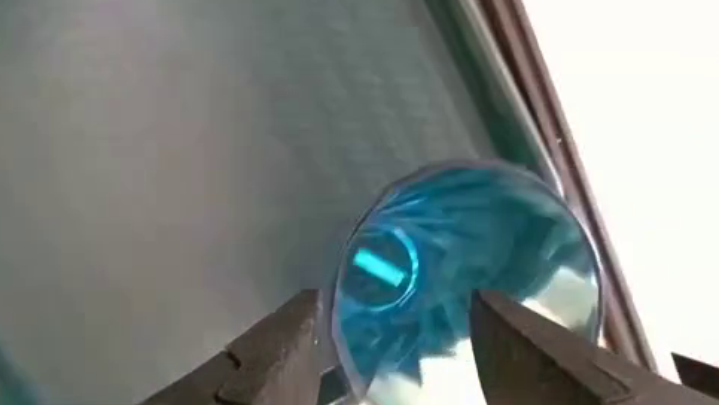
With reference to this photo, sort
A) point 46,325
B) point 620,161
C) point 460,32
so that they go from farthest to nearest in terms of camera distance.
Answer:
point 620,161 > point 460,32 > point 46,325

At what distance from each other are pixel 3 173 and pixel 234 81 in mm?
139

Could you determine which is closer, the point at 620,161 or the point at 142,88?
the point at 142,88

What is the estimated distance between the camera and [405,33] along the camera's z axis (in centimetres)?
30.8

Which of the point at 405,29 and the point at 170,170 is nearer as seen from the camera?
the point at 170,170

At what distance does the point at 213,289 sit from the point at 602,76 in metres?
0.29

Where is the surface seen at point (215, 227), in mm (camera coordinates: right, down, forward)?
(-86, 15, 285)

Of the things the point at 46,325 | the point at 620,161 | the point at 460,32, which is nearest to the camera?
the point at 46,325

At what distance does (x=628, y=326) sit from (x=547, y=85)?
0.543 ft

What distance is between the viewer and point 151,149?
281mm

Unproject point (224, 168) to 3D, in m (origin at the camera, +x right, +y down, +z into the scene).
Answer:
(-0.081, -0.020, 0.288)

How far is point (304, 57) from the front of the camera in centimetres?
29.8

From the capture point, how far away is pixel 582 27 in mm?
333

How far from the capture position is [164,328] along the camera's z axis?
27.8 cm

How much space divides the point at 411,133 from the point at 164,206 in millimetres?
156

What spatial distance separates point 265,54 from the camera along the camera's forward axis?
29.4 cm

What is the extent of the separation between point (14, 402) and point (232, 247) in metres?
0.14

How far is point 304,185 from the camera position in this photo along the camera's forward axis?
0.968 feet

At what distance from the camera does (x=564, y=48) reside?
328 mm

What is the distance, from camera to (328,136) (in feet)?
0.98

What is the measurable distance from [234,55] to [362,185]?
11.0 cm

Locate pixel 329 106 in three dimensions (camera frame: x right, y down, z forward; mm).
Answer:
(-18, -59, 299)

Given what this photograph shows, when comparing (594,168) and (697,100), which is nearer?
(594,168)
